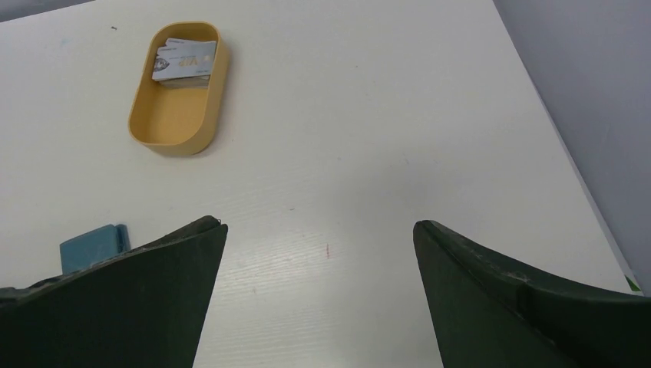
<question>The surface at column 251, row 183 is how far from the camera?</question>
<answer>41.9 cm.</answer>
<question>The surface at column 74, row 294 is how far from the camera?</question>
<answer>6.1 cm.</answer>
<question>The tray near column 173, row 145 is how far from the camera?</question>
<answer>40.4 cm.</answer>
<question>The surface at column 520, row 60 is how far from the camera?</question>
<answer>43.9 cm.</answer>
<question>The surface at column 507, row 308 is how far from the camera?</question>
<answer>7.4 cm.</answer>
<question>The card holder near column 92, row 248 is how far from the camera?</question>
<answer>39.2 cm.</answer>
